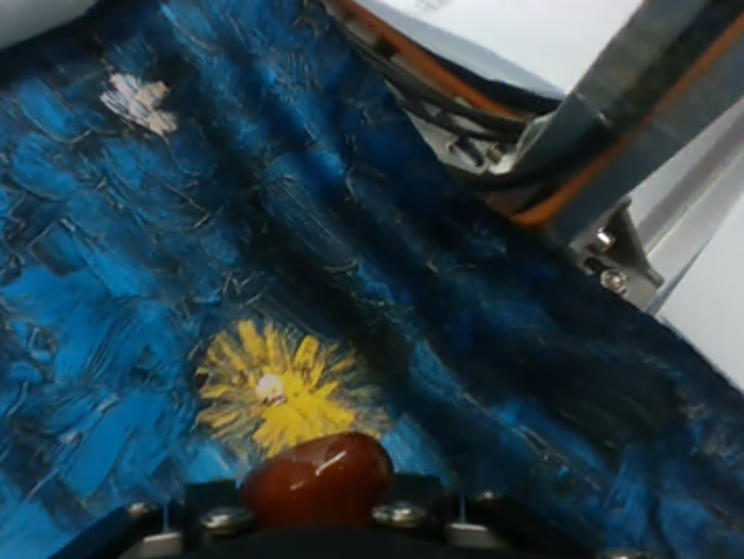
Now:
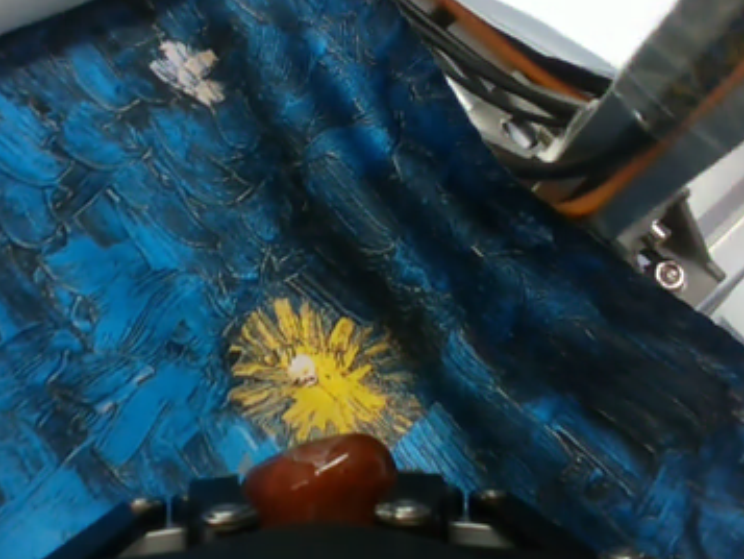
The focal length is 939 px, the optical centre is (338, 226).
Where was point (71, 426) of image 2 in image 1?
[35, 459]
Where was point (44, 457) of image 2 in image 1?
[7, 492]
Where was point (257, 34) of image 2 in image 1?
[209, 65]
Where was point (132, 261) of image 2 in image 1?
[91, 289]
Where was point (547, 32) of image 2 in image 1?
[489, 57]
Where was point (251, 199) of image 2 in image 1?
[209, 224]
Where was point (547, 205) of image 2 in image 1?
[501, 216]
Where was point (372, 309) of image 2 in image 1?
[335, 327]
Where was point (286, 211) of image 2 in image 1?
[245, 235]
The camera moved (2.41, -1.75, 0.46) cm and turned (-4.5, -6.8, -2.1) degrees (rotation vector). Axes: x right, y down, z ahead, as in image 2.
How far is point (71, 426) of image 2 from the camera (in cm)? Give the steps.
Same point in image 1: (35, 459)
Lens distortion: small
Without the rotation = (35, 459) rotated by (4.5, 6.8, 2.1) degrees = (151, 367)
Disparity in x = 151 − 71 = 80 px
Pixels from centre = 151 − 338 = -187 px
Depth = (focal length × move right − pixels from centre × move ahead) ÷ disparity = (939 × 2.41 − (-187) × 0.46) ÷ 80 = (2262.99 − (-86.02)) ÷ 80 = 2349.01 ÷ 80 = 29.4 cm
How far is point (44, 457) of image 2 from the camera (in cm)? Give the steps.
Same point in image 1: (7, 492)
Lens distortion: small
Without the rotation = (7, 492) rotated by (4.5, 6.8, 2.1) degrees = (125, 397)
Disparity in x = 125 − 44 = 81 px
Pixels from centre = 125 − 338 = -213 px
Depth = (focal length × move right − pixels from centre × move ahead) ÷ disparity = (939 × 2.41 − (-213) × 0.46) ÷ 81 = (2262.99 − (-97.98)) ÷ 81 = 2360.97 ÷ 81 = 29.1 cm
